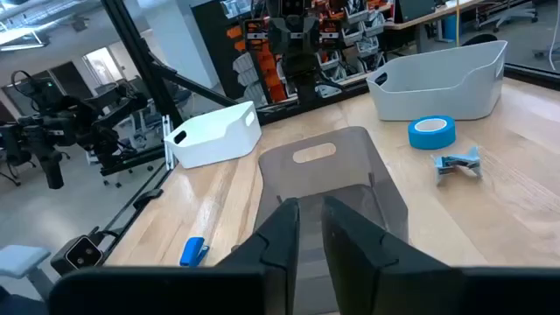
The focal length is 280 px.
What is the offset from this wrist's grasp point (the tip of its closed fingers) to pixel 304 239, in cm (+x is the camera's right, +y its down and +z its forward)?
(1.7, 7.4, 22.0)

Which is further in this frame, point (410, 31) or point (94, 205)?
point (94, 205)

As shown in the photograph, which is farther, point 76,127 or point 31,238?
point 31,238

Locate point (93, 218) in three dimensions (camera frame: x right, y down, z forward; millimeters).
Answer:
(-1767, 548, 2628)

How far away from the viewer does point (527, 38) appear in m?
3.08

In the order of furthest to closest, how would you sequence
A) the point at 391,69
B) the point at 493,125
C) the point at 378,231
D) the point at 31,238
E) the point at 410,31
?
1. the point at 31,238
2. the point at 410,31
3. the point at 391,69
4. the point at 493,125
5. the point at 378,231

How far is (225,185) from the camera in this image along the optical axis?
52.0 cm

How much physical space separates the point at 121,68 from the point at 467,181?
16.863 ft

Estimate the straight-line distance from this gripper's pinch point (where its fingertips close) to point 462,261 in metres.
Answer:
0.21

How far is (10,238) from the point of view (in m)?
2.78

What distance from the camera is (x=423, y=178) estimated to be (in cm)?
35.2

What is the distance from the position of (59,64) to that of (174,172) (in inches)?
196.16

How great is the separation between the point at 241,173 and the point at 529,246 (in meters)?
0.42

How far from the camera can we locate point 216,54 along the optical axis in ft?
14.89

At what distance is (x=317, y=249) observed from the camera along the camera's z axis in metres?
0.31

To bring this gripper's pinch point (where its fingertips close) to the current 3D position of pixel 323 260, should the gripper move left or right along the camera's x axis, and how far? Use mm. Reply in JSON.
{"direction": "right", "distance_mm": 33}

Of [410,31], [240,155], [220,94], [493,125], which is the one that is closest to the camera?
[493,125]

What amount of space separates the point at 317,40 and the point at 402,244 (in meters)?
0.53

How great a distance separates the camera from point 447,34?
134.55 inches

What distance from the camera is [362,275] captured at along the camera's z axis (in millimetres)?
65

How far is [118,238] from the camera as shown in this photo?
479mm

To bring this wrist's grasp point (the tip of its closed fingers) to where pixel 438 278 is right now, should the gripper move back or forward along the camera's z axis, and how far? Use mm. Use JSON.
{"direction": "back", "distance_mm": 70}

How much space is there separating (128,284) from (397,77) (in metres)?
0.60

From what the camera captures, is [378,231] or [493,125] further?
[493,125]

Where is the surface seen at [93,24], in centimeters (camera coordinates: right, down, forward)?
(-279.3, -201.7, 414.7)

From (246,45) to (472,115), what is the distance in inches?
15.91

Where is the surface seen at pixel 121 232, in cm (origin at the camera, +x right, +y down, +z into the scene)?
(-28.2, 12.7, 49.3)
